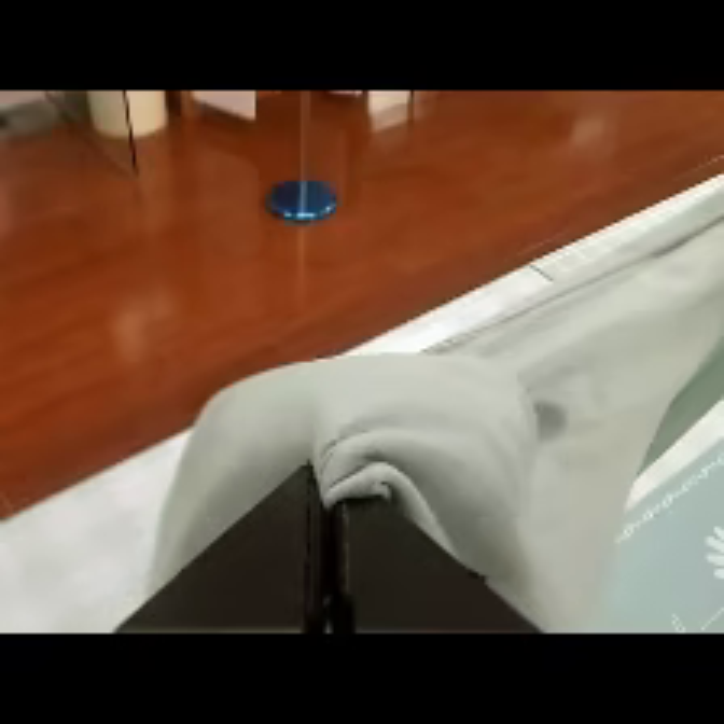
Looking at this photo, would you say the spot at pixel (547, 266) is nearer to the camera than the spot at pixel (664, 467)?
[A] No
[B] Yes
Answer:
[A] No
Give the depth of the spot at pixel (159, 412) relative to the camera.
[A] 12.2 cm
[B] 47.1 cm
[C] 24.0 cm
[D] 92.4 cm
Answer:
[D] 92.4 cm
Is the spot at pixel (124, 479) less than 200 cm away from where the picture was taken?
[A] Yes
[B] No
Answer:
[A] Yes
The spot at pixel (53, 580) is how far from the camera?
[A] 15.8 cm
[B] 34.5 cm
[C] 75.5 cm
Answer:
[C] 75.5 cm
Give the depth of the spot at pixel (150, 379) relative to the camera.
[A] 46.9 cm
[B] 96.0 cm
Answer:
[B] 96.0 cm
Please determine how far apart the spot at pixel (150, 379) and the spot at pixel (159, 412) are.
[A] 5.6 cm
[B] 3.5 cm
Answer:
[A] 5.6 cm
